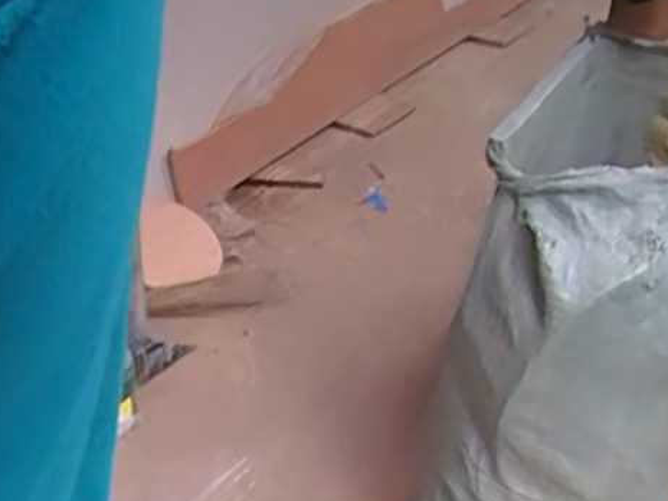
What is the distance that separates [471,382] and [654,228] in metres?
0.30

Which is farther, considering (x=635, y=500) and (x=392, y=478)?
(x=392, y=478)

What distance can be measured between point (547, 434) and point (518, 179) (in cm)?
31.5

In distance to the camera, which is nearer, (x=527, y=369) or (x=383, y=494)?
(x=527, y=369)

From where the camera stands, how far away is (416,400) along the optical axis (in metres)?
1.89

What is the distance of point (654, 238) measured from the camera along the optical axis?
1.03 metres

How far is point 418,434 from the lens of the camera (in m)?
1.77

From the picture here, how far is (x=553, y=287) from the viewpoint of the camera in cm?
104.0

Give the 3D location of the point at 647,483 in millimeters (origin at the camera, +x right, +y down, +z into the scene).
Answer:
(382, 284, 1130)

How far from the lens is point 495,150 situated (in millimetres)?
1083

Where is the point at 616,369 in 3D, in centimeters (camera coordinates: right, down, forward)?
(33.0, 13.9, 108.6)

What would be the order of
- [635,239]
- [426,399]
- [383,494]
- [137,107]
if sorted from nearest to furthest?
[137,107] → [635,239] → [383,494] → [426,399]

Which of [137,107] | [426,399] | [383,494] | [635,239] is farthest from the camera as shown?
[426,399]

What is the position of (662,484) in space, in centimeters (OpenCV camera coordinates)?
(40.7, 29.0, 114.5)

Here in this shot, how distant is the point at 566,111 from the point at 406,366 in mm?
911

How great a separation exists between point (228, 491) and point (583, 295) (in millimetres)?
854

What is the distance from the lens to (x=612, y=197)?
41.61 inches

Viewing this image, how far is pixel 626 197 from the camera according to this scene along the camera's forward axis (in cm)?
105.7

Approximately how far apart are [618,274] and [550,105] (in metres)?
0.28

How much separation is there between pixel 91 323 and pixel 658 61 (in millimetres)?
1047

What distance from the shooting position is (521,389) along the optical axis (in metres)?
1.10

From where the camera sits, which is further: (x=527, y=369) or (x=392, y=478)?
(x=392, y=478)

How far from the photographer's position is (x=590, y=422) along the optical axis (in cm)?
112.1
